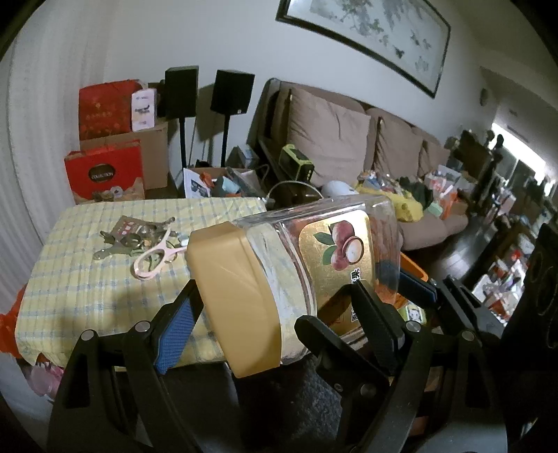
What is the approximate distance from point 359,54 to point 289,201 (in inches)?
48.72

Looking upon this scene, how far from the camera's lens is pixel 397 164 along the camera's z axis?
4.302 ft

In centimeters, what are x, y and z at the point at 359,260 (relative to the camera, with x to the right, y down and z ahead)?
(4.7, 2.1, 11.5)

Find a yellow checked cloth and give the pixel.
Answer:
[87,279]

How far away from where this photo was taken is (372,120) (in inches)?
47.09

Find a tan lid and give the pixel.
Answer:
(237, 296)

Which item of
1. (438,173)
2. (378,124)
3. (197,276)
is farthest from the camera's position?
(438,173)

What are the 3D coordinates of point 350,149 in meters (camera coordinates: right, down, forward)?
(0.414, -0.420, 1.120)

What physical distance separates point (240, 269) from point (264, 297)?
17 millimetres

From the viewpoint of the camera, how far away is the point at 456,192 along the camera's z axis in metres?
1.130

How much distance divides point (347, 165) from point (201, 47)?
1035mm

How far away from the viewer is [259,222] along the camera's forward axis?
0.330 ft

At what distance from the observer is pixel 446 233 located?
1.204 metres

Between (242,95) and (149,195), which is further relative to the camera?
(242,95)

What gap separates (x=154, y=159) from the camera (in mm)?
729

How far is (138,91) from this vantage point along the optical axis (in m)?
0.568

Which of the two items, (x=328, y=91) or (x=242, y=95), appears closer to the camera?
(x=242, y=95)

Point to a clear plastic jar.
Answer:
[314,251]

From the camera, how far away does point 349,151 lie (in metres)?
1.119

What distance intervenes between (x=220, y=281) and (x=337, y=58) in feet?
4.922
